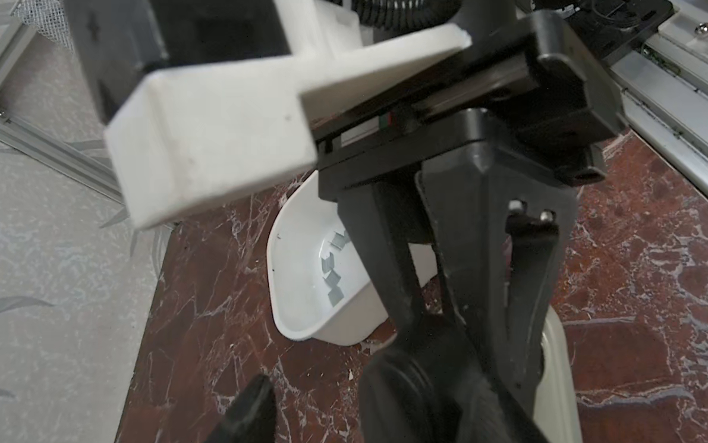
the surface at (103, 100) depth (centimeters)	7
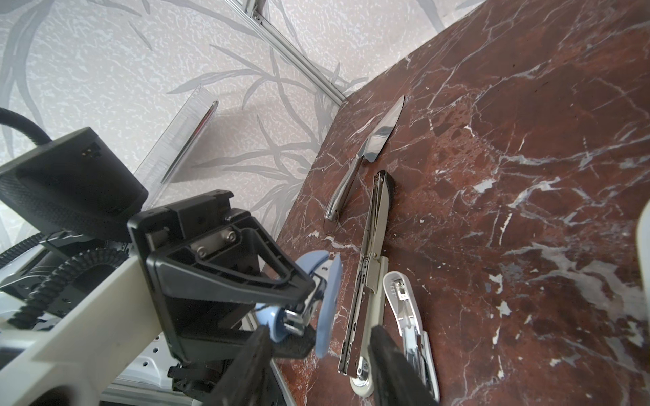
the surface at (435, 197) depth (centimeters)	30
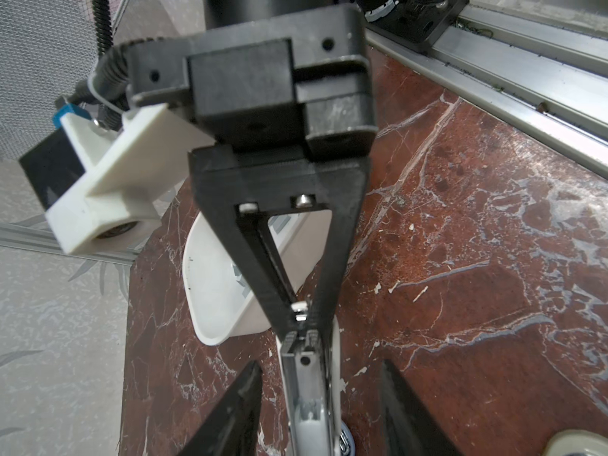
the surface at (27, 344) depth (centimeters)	53
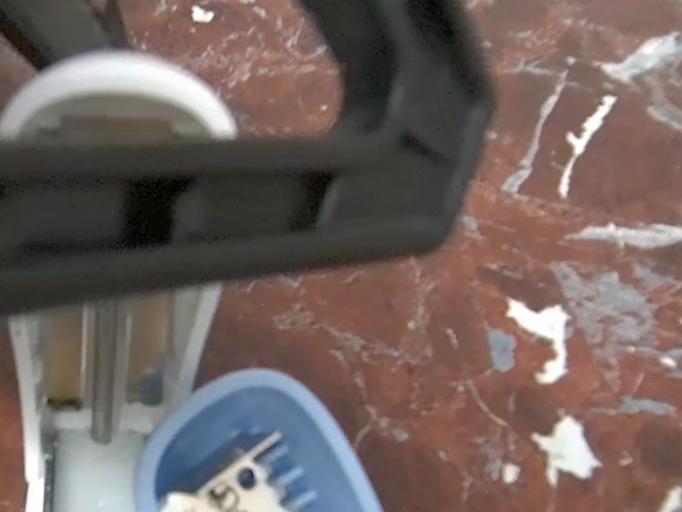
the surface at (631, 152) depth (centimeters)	19
